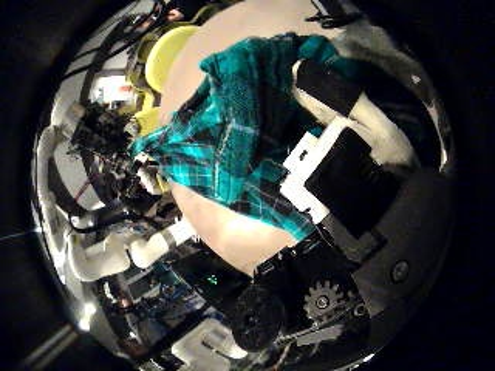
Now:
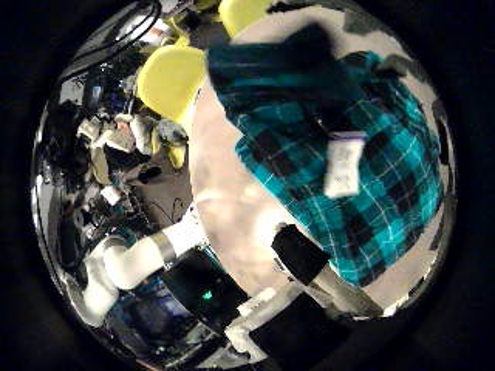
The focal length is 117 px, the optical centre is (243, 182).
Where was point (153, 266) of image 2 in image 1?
[162, 250]
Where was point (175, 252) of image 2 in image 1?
[175, 241]
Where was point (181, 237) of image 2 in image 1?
[178, 228]
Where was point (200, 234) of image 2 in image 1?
[191, 225]
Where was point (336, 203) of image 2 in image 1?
moved
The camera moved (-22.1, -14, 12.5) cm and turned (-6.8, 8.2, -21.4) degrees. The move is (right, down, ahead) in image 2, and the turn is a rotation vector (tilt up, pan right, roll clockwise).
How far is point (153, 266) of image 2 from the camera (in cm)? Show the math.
Same point in image 1: (162, 250)
Lens distortion: too large to triangulate
Estimated depth: about 20.8 cm
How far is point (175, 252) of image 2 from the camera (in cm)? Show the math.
Same point in image 1: (175, 241)
Lens distortion: too large to triangulate
Estimated depth: about 27.3 cm
